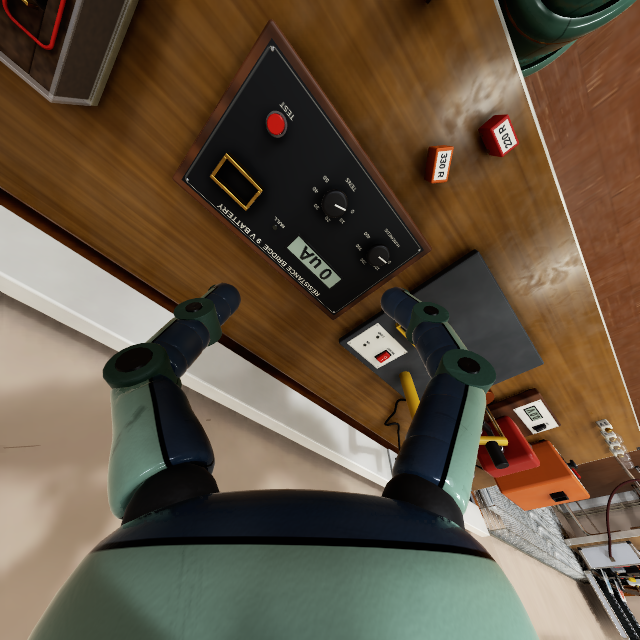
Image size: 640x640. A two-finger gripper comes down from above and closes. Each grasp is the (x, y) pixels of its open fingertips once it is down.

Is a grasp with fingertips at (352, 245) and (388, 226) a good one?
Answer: No

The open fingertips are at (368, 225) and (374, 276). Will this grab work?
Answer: Yes

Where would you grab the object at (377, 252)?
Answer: [[359, 259], [394, 242]]

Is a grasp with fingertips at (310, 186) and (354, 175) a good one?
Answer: No

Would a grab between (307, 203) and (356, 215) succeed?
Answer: Yes

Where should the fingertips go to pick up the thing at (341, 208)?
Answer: [[313, 204], [356, 196]]

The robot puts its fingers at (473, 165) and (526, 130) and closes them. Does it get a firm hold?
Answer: Yes

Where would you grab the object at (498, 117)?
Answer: [[477, 150], [512, 120]]

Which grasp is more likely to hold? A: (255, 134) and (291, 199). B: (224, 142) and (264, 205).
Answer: B

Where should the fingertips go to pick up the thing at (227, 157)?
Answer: [[225, 199], [253, 162]]

